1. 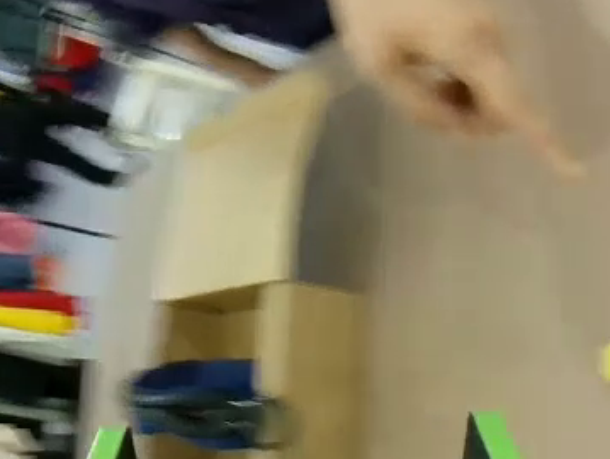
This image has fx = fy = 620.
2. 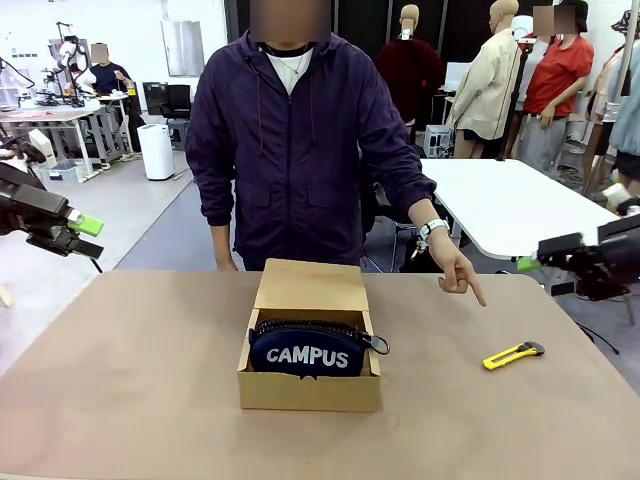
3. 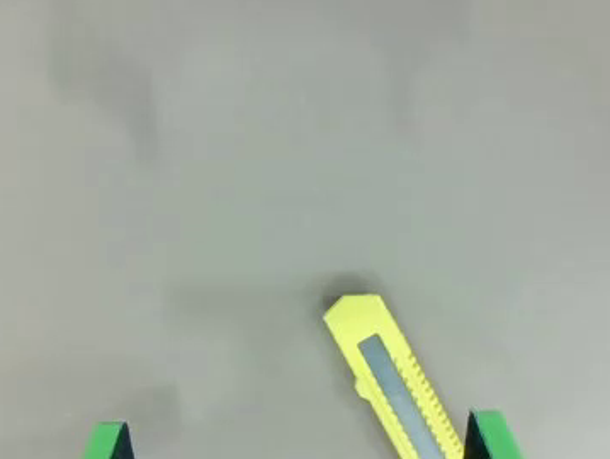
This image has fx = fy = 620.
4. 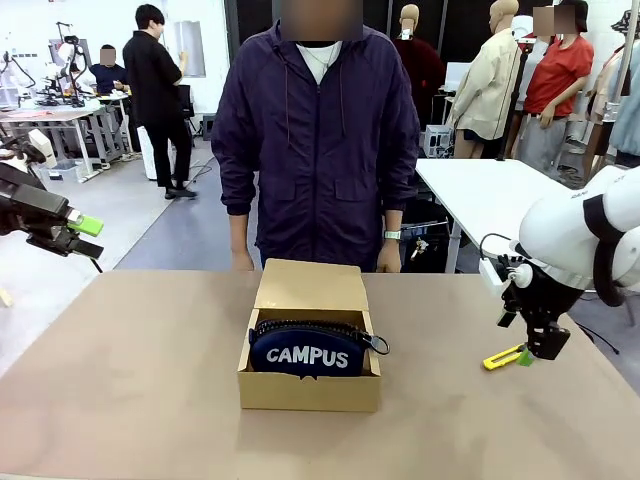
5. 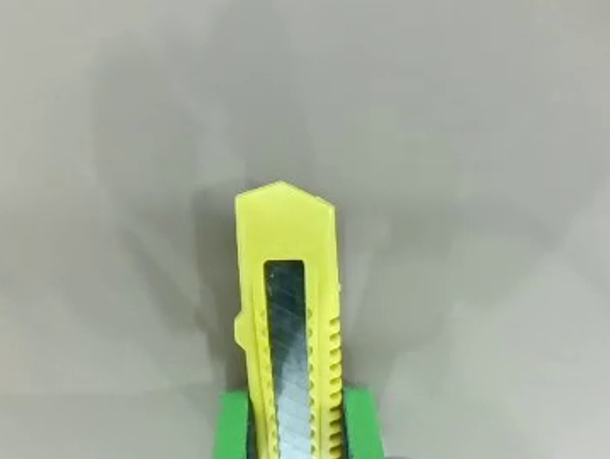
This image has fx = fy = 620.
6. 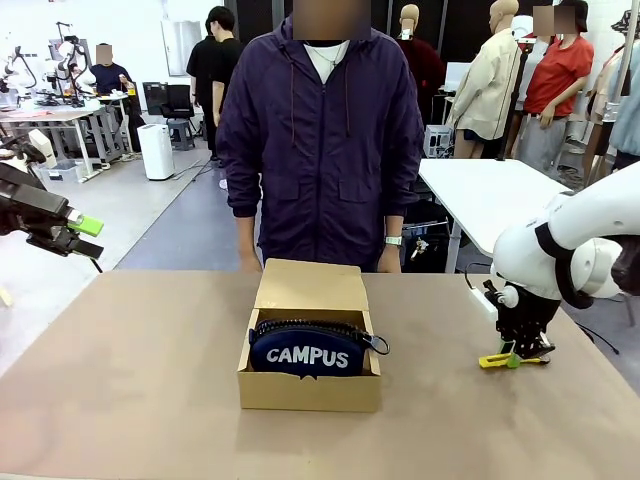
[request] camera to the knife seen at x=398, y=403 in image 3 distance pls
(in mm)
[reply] 234 millimeters
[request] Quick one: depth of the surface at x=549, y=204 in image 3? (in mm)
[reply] 238 millimeters
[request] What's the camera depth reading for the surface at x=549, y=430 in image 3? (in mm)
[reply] 249 millimeters
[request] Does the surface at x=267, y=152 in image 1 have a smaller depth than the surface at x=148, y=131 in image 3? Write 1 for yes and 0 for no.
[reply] 0
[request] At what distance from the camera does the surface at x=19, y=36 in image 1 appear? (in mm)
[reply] 3656 millimeters
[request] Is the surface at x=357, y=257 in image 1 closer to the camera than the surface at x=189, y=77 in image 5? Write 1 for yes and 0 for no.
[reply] 0
